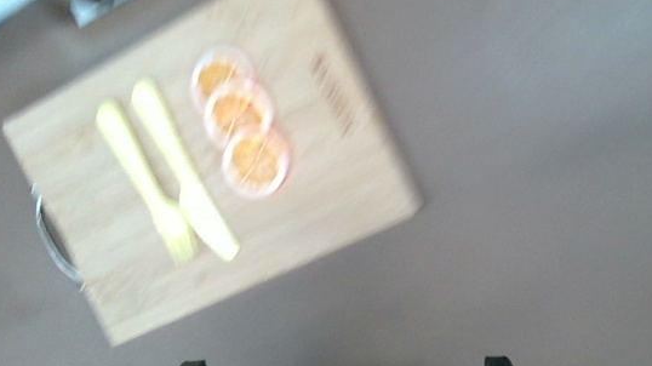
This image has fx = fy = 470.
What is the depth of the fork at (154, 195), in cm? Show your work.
True size ~ 15.6 cm
Edge pixels: (102, 103), (190, 258)
Size in pixels = sqrt((190 - 102)**2 + (258 - 103)**2) = 178 px
Distance from the camera = focal length * true size / size in pixels = 470 * 15.6 / 178 = 41.2 cm
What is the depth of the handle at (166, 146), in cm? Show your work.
True size ~ 9.5 cm
Edge pixels: (138, 82), (184, 184)
Size in pixels = sqrt((184 - 138)**2 + (184 - 82)**2) = 112 px
Distance from the camera = focal length * true size / size in pixels = 470 * 9.5 / 112 = 39.9 cm
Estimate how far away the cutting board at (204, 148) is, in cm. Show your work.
True size ~ 23.6 cm
Edge pixels: (151, 34), (265, 280)
Size in pixels = sqrt((265 - 151)**2 + (280 - 34)**2) = 271 px
Distance from the camera = focal length * true size / size in pixels = 470 * 23.6 / 271 = 40.9 cm
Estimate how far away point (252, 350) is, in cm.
44.9
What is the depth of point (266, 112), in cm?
39.6
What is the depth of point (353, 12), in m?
0.395
